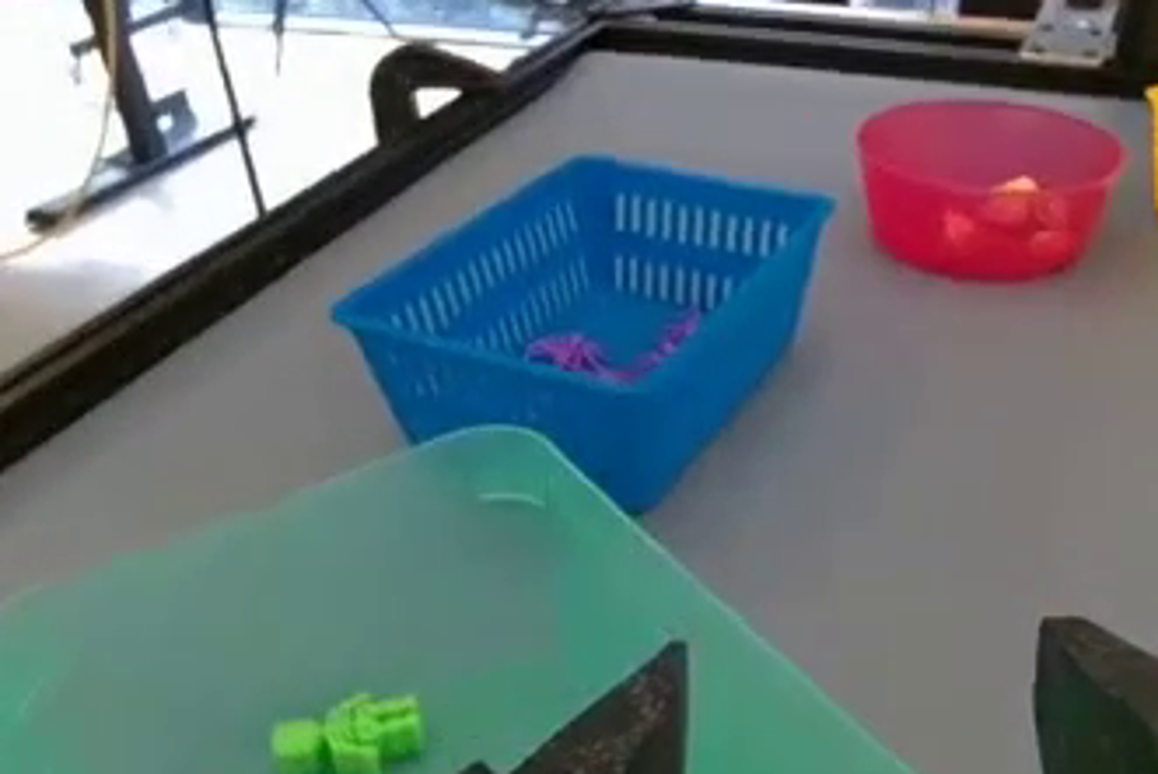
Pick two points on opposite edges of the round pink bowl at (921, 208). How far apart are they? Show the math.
Real size ≈ 10.1 cm
Opposite edges: (862, 190), (1107, 190)
Size in the image = 1107 - 862 = 245 px
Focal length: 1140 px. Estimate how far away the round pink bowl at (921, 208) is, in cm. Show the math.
Distance = focal length · real size / size in the image = 1140 · 10.1 / 245 = 47.0 cm
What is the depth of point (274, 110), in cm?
300.8
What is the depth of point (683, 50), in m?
0.751
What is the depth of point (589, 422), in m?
0.323
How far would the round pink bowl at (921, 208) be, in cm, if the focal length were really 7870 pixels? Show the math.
Distance = focal length · real size / size in the image = 7870 · 10.1 / 245 = 324.4 cm
